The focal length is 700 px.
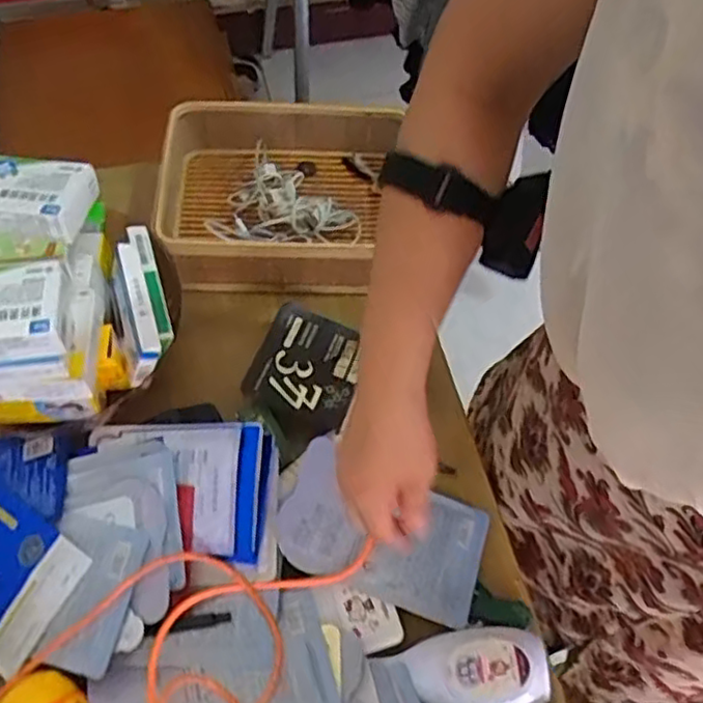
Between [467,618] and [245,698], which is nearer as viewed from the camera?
[245,698]

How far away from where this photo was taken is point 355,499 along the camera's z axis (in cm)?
48.5

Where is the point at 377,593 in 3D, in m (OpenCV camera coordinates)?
(0.023, 0.215, 0.616)

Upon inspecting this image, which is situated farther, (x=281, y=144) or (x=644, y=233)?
(x=281, y=144)

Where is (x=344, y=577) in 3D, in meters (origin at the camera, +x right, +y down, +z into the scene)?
(-0.006, 0.200, 0.616)

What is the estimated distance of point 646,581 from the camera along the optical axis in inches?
20.88

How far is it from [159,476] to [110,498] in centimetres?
4.7

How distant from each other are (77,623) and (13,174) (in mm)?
381

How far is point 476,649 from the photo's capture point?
588 millimetres

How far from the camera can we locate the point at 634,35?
0.878 ft

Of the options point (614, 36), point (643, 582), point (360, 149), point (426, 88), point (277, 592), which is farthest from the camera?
point (360, 149)

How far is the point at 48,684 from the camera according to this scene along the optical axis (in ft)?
1.818

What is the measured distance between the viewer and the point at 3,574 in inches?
23.74

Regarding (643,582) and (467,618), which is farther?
(467,618)

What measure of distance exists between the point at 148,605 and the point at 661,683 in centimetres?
47.0

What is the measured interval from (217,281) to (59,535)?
1.002 feet

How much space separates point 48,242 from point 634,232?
0.483m

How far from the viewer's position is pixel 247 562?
59.4cm

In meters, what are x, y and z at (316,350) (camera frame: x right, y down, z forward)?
(-0.036, -0.001, 0.718)

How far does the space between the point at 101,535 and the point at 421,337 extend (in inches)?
13.54

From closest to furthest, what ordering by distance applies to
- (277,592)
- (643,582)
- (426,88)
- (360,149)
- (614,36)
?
(614,36) < (426,88) < (643,582) < (277,592) < (360,149)

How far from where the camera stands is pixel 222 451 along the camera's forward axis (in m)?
0.613

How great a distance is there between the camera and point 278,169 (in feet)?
2.697
